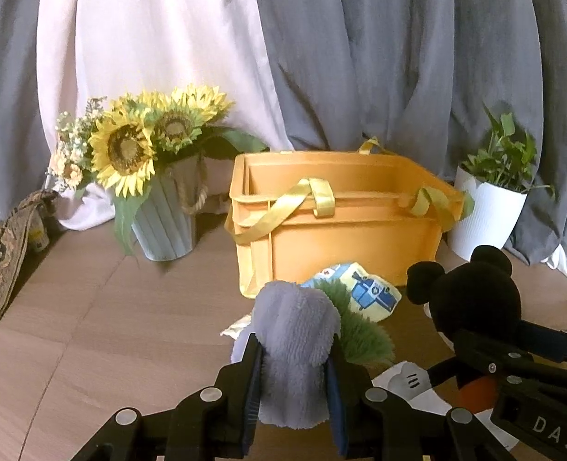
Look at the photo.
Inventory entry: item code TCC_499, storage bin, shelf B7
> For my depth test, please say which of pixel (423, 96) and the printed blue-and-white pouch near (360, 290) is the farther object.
Pixel (423, 96).
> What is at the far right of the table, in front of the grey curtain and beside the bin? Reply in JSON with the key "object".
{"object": "green leafy plant in a white pot"}
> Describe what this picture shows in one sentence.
A black gripper reaches toward a pile of soft items on a brown tabletop, with an orange bin, sunflowers and a leafy potted plant in front of grey and white curtains.
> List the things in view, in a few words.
Sunflowers, orange bin, potted plant, curtains, soft items, black gripper
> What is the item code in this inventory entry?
The item code is TCC_499.
